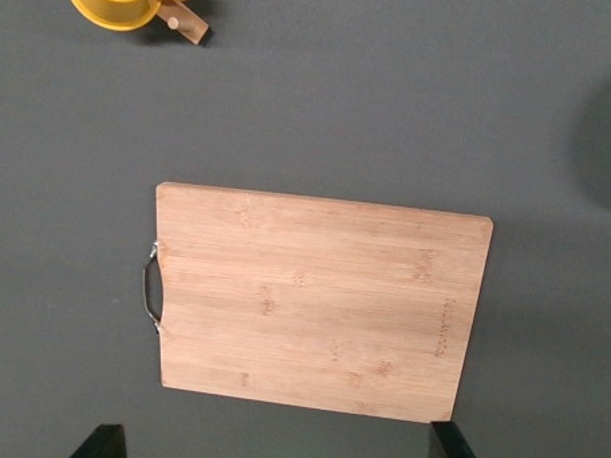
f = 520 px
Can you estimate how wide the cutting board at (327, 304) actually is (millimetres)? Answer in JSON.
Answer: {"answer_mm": 325}
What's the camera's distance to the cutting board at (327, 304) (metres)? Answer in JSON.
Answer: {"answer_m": 0.539}
